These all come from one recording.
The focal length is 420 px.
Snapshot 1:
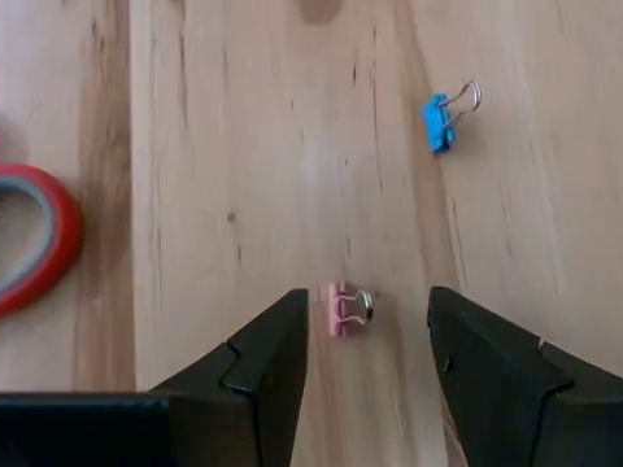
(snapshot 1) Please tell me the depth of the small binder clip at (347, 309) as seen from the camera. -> 121mm
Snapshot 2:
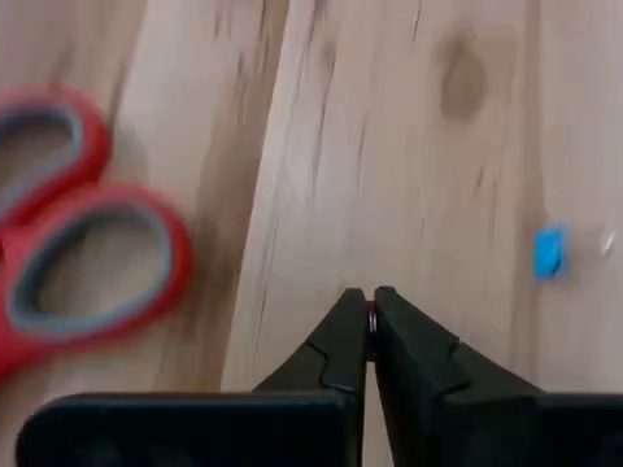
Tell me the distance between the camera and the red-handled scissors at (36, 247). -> 110mm
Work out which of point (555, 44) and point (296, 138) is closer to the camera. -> point (296, 138)
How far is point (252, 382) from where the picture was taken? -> 117mm
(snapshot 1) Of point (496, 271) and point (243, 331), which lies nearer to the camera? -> point (243, 331)
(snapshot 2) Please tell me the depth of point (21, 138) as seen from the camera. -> 122mm
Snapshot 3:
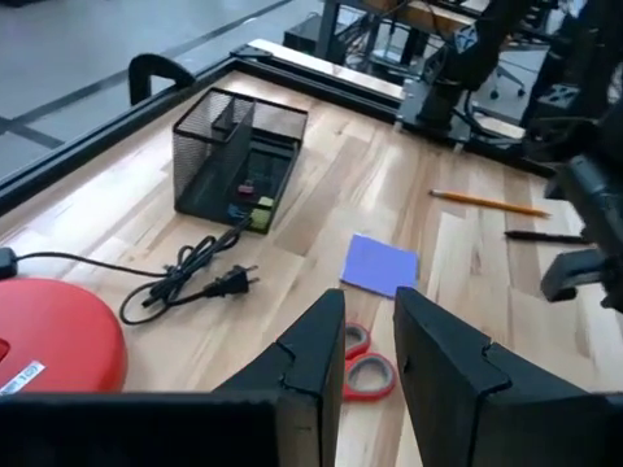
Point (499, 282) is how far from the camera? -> 463mm
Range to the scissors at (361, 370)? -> 347mm
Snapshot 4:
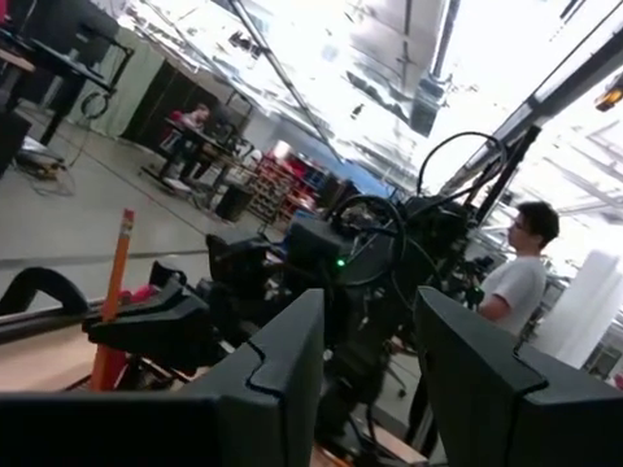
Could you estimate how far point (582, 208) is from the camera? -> 4262mm
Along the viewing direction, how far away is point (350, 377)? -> 657mm
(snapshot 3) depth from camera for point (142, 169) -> 500mm
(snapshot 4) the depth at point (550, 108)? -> 2404mm
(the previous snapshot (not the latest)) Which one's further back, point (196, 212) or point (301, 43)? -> point (301, 43)
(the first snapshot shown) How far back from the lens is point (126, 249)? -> 127mm
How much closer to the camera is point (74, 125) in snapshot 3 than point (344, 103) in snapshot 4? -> 3257mm
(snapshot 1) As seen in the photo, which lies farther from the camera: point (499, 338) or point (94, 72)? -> point (94, 72)
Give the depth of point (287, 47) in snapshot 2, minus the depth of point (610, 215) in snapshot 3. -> -154mm
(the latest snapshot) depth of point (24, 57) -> 3536mm
